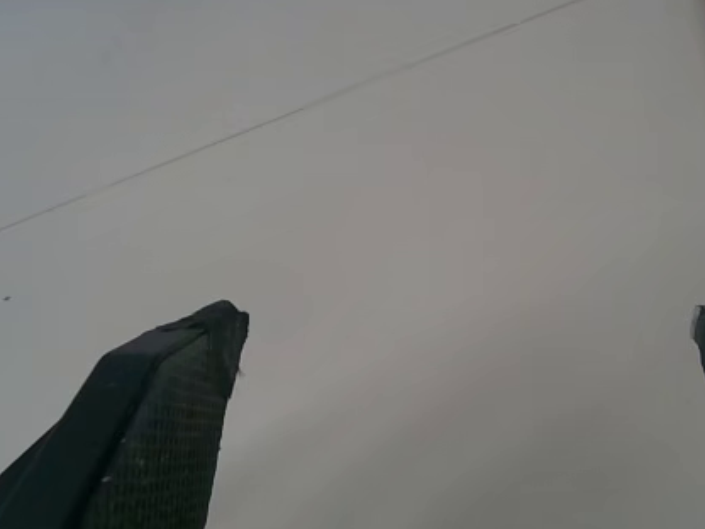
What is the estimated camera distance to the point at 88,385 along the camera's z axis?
73mm

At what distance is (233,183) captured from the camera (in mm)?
261

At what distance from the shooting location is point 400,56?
0.976 ft

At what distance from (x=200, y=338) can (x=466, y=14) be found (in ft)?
0.875

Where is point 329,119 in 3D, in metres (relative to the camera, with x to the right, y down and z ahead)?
(-0.009, -0.060, 0.278)

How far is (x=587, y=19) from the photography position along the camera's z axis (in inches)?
11.80

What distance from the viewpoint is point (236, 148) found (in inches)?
10.72

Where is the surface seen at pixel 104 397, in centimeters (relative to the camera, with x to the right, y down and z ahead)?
(-2.5, 1.4, 7.1)

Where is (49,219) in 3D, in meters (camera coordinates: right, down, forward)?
(-0.111, -0.017, 0.257)

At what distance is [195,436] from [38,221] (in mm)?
201

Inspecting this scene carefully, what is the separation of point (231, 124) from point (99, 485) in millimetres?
234

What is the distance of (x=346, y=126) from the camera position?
0.900ft

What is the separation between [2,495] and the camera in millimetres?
63

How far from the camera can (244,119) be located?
0.926 ft

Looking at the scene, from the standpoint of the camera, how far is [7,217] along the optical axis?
0.853 ft
